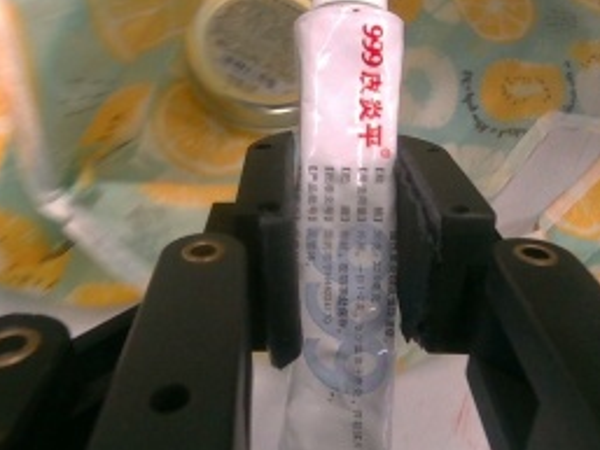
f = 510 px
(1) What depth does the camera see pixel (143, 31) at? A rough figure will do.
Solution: 0.15 meters
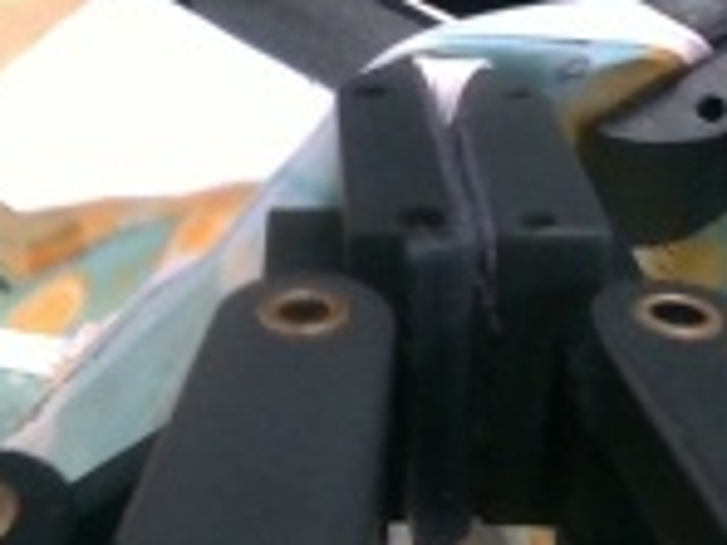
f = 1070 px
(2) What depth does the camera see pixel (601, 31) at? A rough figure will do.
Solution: 0.13 meters
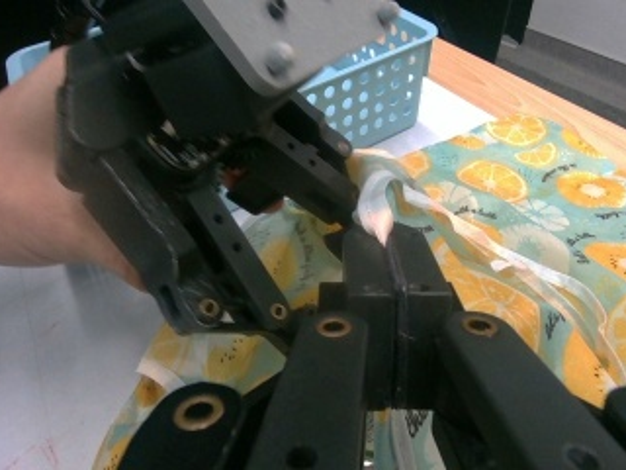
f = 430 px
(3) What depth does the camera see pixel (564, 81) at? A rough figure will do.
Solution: 1.47 meters
